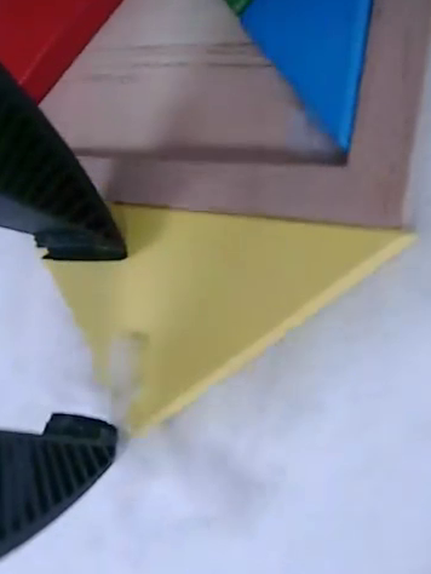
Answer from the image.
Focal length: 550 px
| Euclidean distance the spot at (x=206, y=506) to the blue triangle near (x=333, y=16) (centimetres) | 10.6 |
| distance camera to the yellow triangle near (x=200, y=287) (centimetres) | 12.4 |
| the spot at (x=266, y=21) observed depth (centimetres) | 11.3 |
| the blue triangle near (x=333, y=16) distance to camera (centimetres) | 10.6 |
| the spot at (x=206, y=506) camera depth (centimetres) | 12.4 |
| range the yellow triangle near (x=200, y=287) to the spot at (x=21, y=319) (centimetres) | 6.1 |
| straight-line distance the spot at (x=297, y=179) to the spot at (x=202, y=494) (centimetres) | 7.2 |
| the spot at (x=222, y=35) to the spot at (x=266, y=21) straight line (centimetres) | 1.4 |
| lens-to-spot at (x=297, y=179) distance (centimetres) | 11.2 |
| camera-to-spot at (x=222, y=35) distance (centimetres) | 12.3 |
